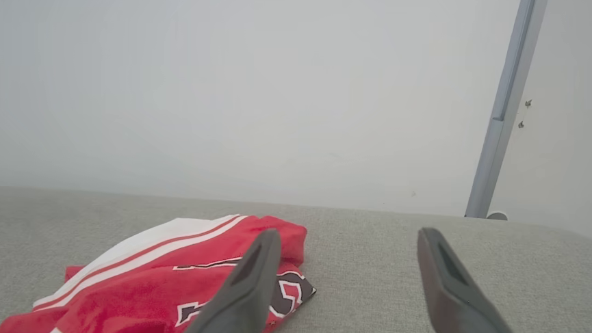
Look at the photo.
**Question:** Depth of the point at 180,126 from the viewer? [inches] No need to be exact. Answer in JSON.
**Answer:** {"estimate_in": 23}

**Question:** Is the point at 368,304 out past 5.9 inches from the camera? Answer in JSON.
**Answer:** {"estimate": true}

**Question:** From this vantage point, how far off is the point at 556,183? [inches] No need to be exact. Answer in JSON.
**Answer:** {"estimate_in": 23}

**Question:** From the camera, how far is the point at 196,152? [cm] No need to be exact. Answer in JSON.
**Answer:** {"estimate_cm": 60}

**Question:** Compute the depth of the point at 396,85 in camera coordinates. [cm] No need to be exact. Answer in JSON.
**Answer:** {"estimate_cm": 51}

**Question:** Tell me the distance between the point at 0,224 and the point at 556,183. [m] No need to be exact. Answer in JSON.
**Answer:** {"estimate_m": 0.85}

